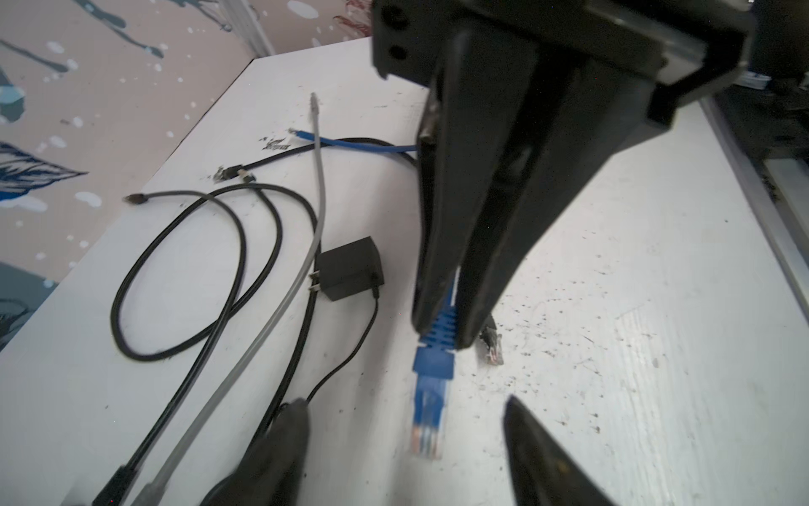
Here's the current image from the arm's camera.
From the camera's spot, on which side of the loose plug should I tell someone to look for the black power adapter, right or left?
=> left
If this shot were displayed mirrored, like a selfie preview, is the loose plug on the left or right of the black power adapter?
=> left
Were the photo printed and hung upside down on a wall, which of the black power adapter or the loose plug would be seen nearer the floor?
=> the black power adapter
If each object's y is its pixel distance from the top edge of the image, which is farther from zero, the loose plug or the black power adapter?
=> the loose plug
